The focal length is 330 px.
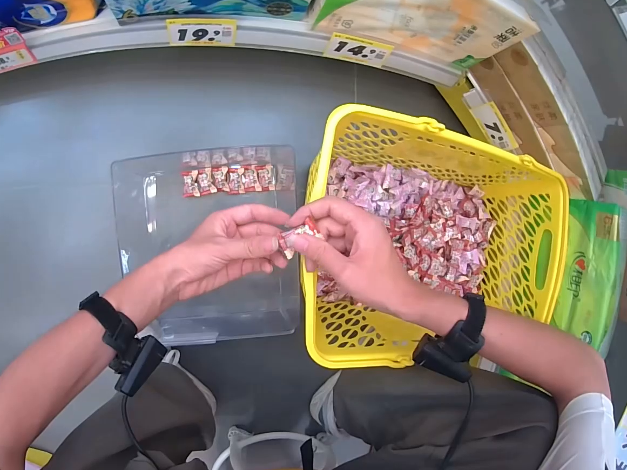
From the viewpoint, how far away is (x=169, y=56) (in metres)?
0.477

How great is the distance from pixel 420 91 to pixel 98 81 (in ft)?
2.033

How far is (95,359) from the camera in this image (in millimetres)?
236

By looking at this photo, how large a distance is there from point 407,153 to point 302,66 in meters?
0.249

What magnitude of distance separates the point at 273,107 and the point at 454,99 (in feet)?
1.199

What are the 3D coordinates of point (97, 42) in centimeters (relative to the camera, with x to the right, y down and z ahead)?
(-31.6, -31.7, 37.2)

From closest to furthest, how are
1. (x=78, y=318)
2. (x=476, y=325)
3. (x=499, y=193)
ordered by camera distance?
(x=78, y=318), (x=476, y=325), (x=499, y=193)

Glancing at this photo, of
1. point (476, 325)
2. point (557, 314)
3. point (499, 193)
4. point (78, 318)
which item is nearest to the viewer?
point (78, 318)

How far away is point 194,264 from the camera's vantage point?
31.6 cm

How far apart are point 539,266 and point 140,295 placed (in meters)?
0.636

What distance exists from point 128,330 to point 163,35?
0.415m

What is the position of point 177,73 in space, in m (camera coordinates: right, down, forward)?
(-0.225, -0.292, 0.501)

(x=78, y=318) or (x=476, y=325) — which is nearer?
(x=78, y=318)

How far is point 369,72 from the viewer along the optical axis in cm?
60.5

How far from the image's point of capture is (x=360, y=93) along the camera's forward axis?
0.610 meters

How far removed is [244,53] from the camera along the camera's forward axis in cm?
52.0

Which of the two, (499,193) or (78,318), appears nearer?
(78,318)

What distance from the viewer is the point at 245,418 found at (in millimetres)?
609

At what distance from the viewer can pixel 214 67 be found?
51.6 cm

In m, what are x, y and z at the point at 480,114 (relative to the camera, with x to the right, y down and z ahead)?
(0.317, -0.229, 0.538)

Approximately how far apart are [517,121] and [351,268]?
45.5 centimetres

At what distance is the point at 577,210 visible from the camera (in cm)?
44.4
